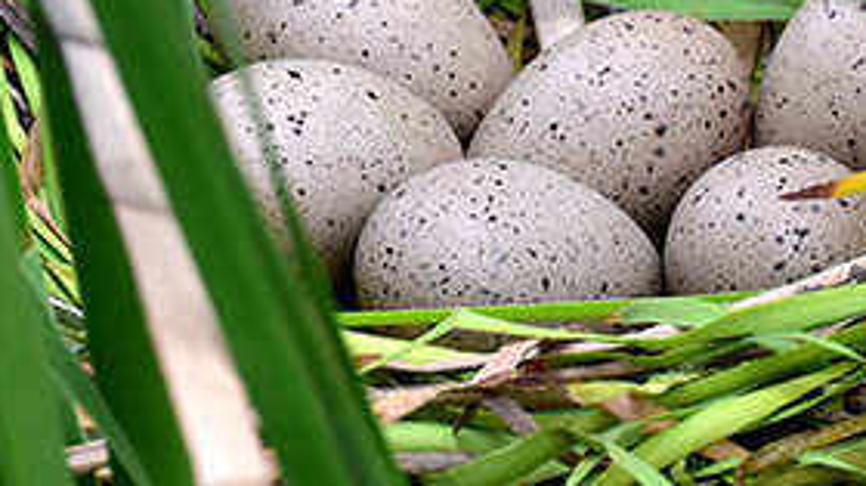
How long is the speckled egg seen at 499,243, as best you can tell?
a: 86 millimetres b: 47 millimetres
b
